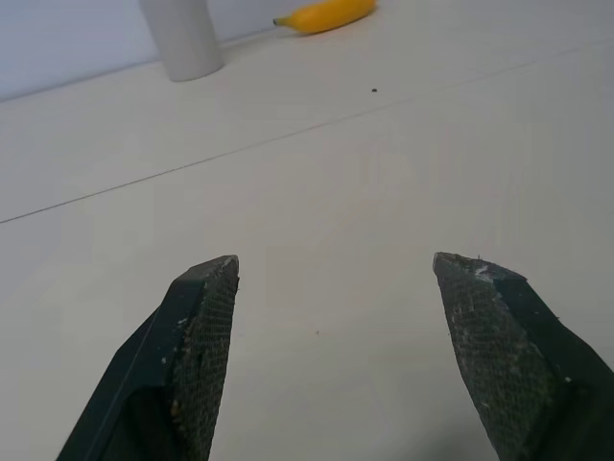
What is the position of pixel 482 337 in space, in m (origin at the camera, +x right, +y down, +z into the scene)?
(0.035, 0.021, 0.076)

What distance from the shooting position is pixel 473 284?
8.0cm

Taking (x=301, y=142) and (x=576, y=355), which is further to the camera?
(x=301, y=142)

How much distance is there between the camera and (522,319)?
65 mm

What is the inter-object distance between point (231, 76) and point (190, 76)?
0.064 metres

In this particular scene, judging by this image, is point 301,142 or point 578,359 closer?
point 578,359

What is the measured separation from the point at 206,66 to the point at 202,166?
25.8cm

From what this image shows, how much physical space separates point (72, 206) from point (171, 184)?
80 mm

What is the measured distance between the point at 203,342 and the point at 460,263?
59 mm

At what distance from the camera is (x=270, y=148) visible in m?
0.292

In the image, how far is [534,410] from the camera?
0.061 m

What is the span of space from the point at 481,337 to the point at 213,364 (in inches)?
2.16

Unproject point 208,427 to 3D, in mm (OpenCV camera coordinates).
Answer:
(-20, 39, 74)

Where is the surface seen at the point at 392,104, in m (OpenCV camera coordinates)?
(0.069, -0.105, 0.308)

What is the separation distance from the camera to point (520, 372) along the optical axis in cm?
6.4

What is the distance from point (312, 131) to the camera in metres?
0.300

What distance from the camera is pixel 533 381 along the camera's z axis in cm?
6.1

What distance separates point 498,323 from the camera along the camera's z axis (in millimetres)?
70

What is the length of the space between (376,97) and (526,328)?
293mm

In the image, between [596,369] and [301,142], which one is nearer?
[596,369]

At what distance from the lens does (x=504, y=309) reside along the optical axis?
69 millimetres
